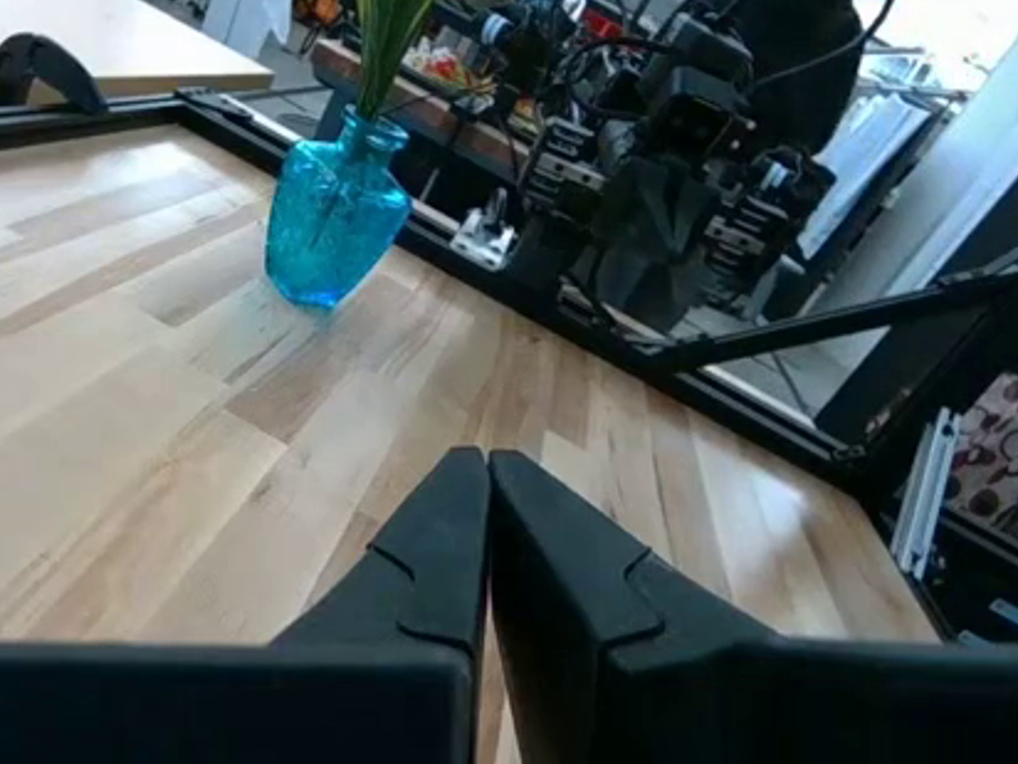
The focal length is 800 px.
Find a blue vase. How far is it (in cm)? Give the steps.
Pixel: (342, 203)
Opposite edges: (303, 303), (372, 123)
Apparent size = √((372 − 303)² + (303 − 123)²) = 193 px
Real size ≈ 12.5 cm
Depth = focal length × real size / apparent size = 800 × 12.5 / 193 = 51.8 cm
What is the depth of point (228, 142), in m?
0.75
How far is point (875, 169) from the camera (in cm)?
487.5
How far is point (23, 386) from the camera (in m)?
0.34
